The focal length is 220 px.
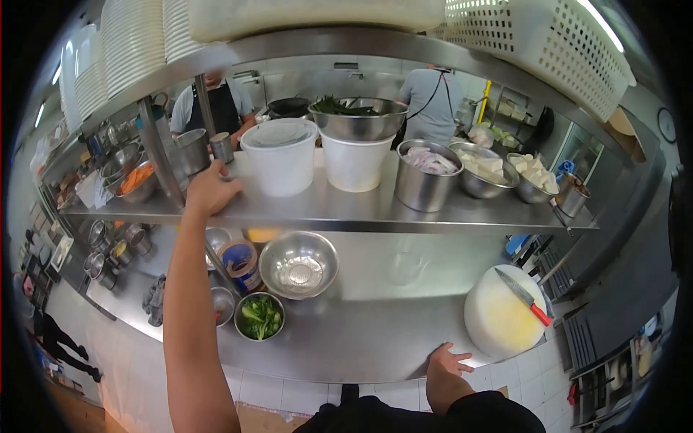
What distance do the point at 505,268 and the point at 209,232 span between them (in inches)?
47.69

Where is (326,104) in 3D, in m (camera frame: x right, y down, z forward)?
(-0.041, -0.222, 0.379)

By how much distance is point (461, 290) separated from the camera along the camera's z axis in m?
0.77

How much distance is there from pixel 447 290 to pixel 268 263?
2.191ft

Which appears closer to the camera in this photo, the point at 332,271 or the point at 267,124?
the point at 267,124

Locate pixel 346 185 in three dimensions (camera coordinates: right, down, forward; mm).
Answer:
(-2, -67, 403)

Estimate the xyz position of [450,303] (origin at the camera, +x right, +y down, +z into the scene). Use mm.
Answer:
(379, 300, 723)

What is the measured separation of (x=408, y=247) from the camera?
84.5cm

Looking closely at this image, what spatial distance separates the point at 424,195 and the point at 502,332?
21.04 inches

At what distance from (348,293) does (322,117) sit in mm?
618

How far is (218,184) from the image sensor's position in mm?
348

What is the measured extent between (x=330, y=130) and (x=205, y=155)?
0.37m

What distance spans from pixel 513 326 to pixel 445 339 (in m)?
0.24

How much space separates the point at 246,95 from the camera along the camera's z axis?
1.09m

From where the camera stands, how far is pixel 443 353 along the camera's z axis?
0.57m

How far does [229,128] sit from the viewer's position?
3.932 ft

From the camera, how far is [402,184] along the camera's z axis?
0.38 metres

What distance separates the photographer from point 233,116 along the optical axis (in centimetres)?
112.2

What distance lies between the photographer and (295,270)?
75.3 centimetres
